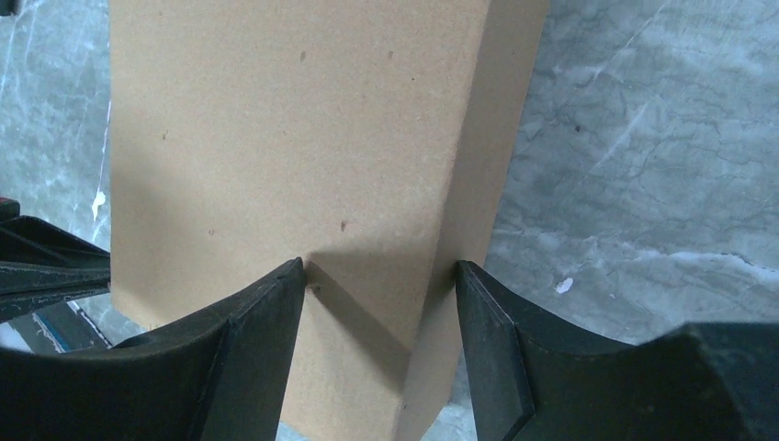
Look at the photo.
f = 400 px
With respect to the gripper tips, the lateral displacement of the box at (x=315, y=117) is 2 cm to the left.
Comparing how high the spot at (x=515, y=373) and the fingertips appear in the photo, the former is lower.
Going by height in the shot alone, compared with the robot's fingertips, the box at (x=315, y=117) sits higher.
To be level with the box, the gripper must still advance 3 cm.
